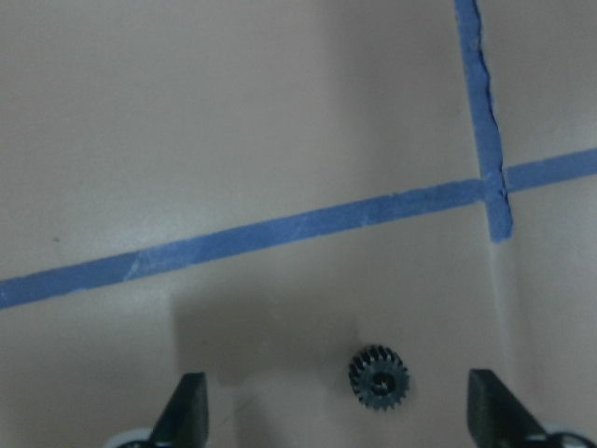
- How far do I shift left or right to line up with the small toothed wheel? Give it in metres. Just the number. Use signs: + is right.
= 0.017
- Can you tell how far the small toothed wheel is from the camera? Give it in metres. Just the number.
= 0.165
